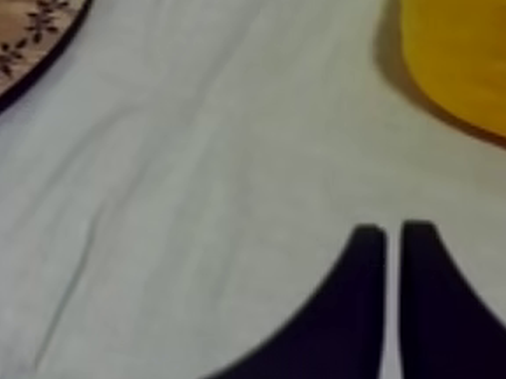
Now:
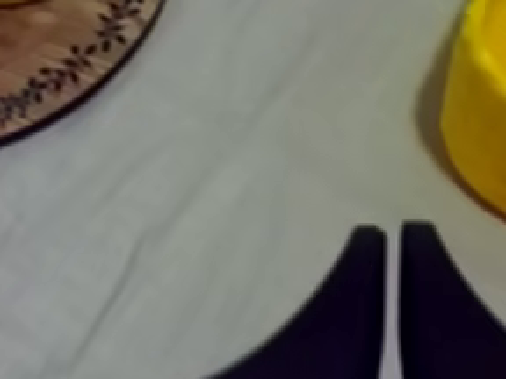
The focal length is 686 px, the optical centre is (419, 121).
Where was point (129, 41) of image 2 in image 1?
[61, 30]
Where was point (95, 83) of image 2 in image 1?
[30, 72]
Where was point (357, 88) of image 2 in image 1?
[308, 43]
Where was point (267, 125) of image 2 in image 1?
[220, 87]
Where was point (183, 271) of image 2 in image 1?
[150, 242]
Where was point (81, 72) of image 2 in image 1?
[14, 65]
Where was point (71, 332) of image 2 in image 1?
[28, 328]
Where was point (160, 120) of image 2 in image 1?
[104, 99]
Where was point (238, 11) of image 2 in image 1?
out of view
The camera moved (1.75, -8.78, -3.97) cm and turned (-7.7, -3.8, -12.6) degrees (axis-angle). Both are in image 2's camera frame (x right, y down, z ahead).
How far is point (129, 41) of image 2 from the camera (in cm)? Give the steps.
Same point in image 1: (61, 30)
Lens distortion: too large to triangulate
Estimated depth ≈ 37.5 cm
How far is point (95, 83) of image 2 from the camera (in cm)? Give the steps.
Same point in image 1: (30, 72)
Lens distortion: too large to triangulate
Estimated depth ≈ 35.6 cm
